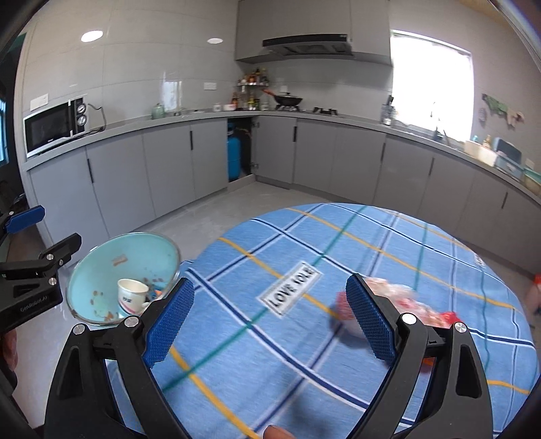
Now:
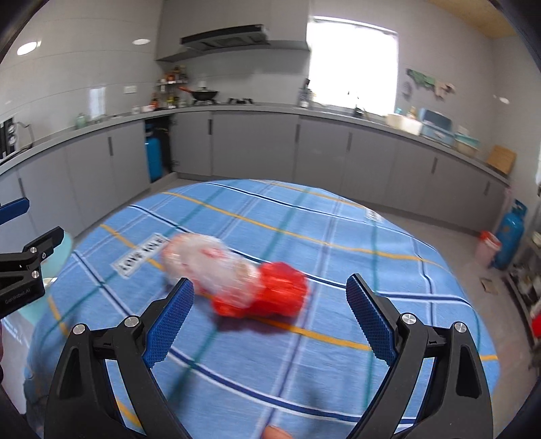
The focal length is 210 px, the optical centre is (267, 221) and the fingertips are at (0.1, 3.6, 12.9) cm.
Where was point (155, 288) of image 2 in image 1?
[322, 332]
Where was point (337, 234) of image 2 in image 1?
[457, 278]
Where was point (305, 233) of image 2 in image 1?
[436, 275]
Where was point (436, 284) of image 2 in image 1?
[520, 330]
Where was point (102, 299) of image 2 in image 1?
[254, 343]
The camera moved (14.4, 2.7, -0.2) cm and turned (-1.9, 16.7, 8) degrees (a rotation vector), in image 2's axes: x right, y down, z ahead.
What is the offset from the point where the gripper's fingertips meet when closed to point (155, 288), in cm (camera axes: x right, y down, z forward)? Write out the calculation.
Same point in image 1: (322, 332)
Lens distortion: too large to triangulate
Depth by eye ~ 21.0 cm
Right of the camera ~ -13.2 cm
Down from the camera ~ 7.8 cm
From the fingertips = (right, down, depth) - fingertips = (-13.2, 7.8, 21.0) - (0.1, 3.6, 12.9) = (-13.3, 4.2, 8.1) cm
Between the fingers? no
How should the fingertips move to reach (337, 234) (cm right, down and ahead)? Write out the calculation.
Same point in image 1: (457, 278)
Lens distortion: too large to triangulate
Depth by eye ~ 32.5 cm
Right of the camera ~ 11.2 cm
Down from the camera ~ 2.1 cm
From the fingertips = (right, down, depth) - fingertips = (11.2, 2.1, 32.5) - (0.1, 3.6, 12.9) = (11.1, -1.5, 19.6) cm
Between the fingers? no
